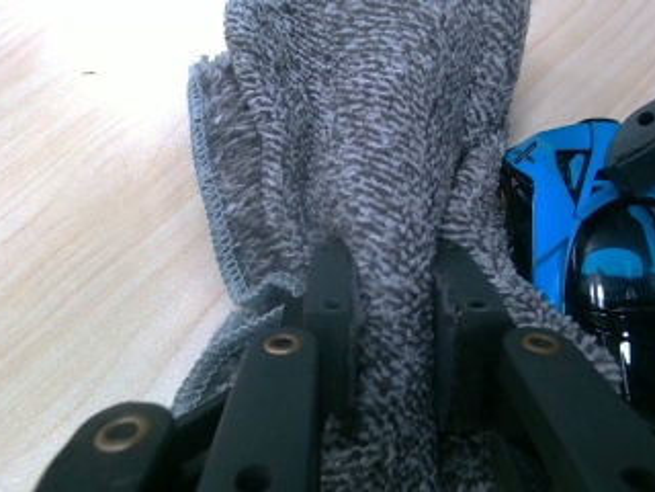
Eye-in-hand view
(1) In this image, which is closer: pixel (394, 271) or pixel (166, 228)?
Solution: Pixel (394, 271).
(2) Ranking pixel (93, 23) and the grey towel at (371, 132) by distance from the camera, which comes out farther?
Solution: Pixel (93, 23).
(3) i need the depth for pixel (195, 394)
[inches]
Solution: 3.6 inches.
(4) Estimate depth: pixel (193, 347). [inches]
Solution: 4.7 inches.
